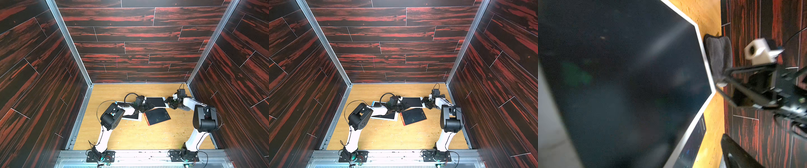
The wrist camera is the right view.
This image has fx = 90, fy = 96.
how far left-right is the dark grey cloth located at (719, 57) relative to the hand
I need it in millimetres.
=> Probably 144 millimetres right.
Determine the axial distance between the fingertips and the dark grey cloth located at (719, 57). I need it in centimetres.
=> Still 25.4 centimetres.
